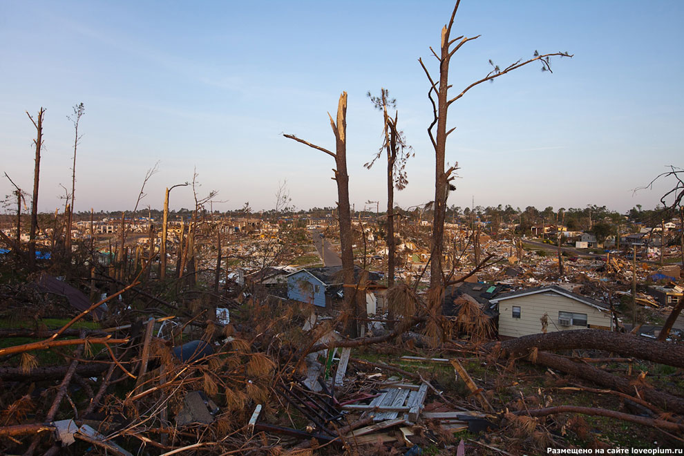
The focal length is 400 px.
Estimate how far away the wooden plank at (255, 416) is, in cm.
427.0
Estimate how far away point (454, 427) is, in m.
4.91
